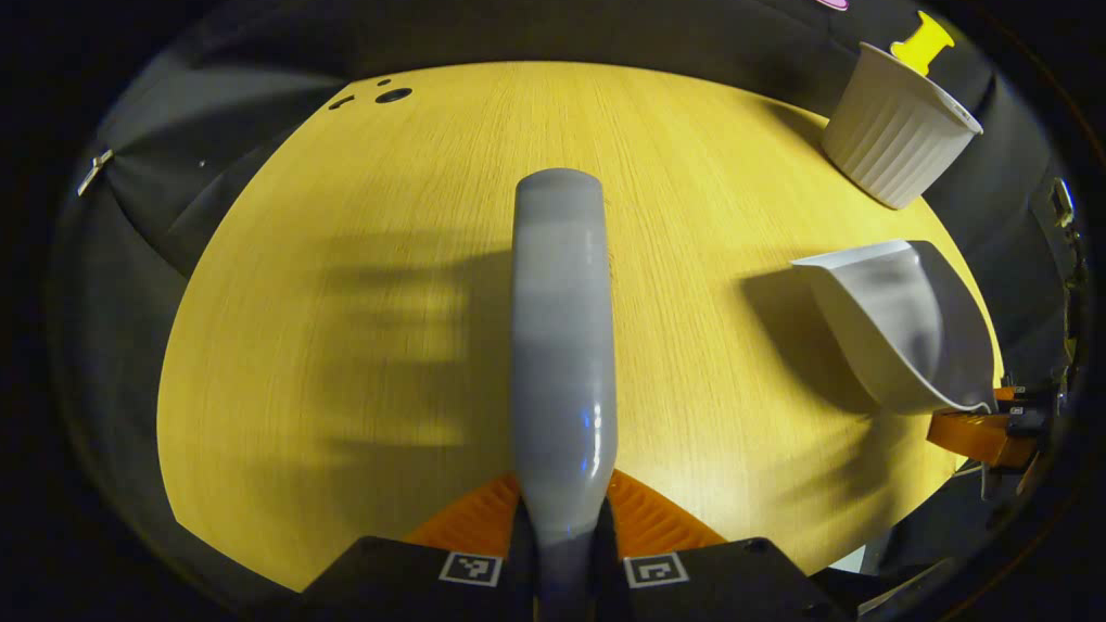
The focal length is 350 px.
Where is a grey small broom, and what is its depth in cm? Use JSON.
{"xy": [560, 328], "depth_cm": 11.0}
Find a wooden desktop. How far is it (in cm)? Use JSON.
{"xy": [361, 348], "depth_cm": 18.1}
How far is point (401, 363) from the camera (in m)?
0.179
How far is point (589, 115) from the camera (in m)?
0.316
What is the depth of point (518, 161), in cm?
26.8
